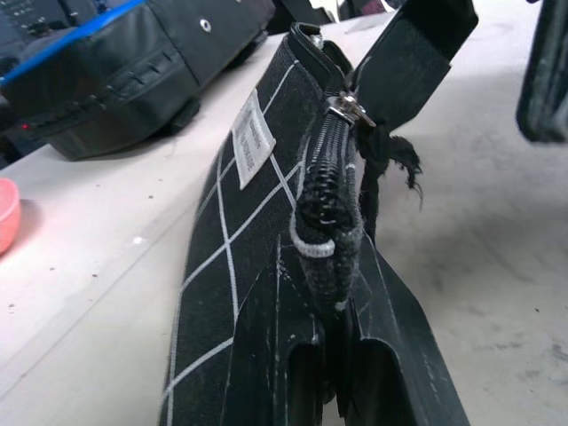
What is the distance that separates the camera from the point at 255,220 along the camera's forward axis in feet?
0.417

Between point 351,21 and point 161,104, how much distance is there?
387 mm

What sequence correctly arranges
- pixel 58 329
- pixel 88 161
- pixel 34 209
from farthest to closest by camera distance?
pixel 88 161 → pixel 34 209 → pixel 58 329

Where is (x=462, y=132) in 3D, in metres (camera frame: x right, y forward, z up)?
(0.114, 0.224, 0.054)

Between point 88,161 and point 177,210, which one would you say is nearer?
point 177,210

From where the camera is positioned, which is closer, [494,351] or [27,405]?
[494,351]

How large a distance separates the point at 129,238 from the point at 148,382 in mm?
127

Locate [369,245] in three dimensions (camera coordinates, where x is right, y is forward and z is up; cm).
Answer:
(1.9, 7.7, -0.6)

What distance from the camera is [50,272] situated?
9.64 inches

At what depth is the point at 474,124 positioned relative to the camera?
0.746ft

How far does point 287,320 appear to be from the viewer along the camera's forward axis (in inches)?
2.40

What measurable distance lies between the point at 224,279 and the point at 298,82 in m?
0.076

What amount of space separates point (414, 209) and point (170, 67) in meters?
0.300

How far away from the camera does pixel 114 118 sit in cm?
34.9

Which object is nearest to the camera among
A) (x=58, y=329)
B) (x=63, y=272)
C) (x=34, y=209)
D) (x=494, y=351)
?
(x=494, y=351)

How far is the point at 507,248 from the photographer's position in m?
0.146

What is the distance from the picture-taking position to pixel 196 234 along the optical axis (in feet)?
0.553

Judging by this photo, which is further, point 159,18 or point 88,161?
point 88,161

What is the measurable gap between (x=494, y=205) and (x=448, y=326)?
7.3cm

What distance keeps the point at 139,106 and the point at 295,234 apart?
33.9cm

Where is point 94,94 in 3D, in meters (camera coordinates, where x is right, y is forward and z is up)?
(-0.181, 0.333, 0.118)

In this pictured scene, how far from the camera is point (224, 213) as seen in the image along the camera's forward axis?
150 millimetres

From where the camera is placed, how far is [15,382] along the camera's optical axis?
170mm
